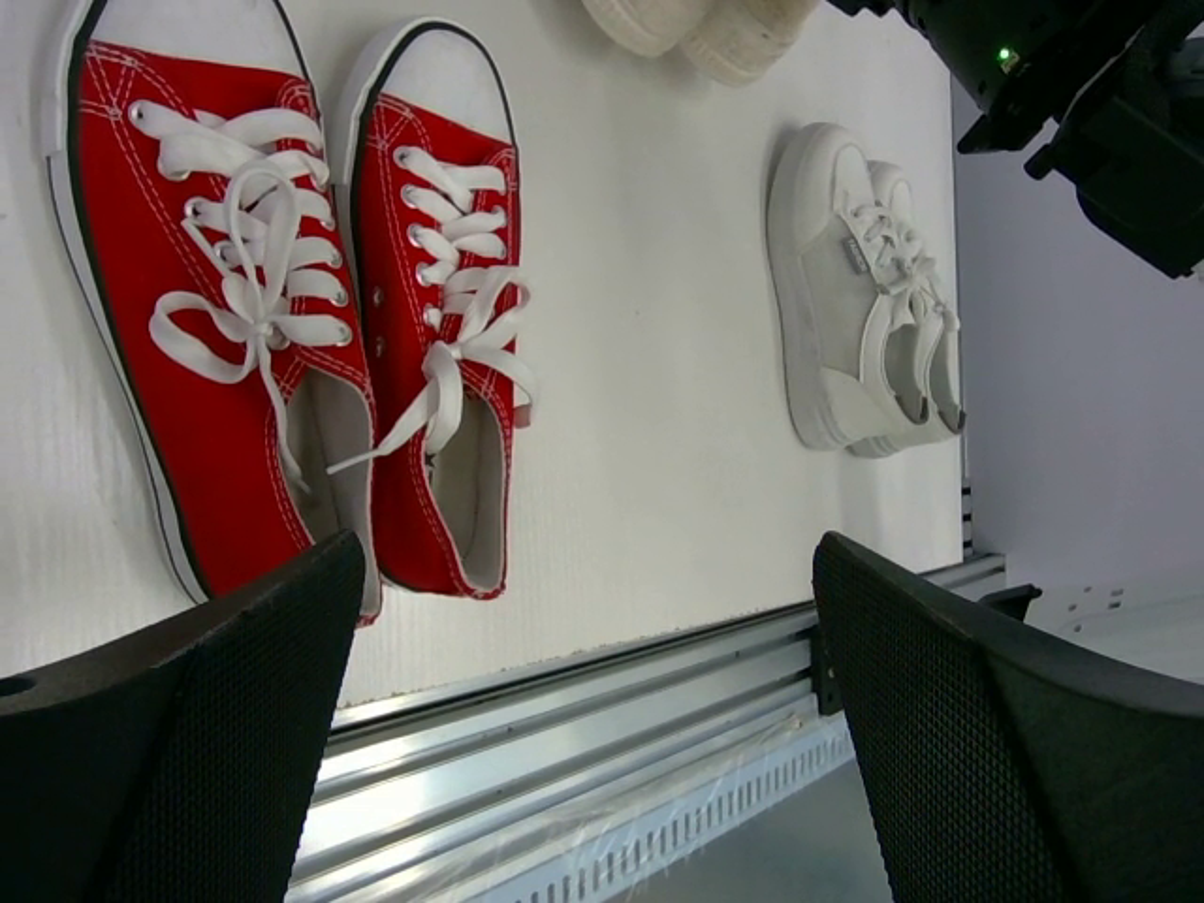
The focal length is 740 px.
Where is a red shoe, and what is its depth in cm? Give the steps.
Location: (190, 174)
Edges: (92, 310), (342, 260)
Size in the image = sqrt((342 - 92)^2 + (310 - 260)^2) = 255 px
True size: about 8.1 cm
Distance = focal length * true size / size in the image = 740 * 8.1 / 255 = 23.5 cm
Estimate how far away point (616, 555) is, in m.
0.43
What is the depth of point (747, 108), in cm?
52.5
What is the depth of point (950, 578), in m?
0.75
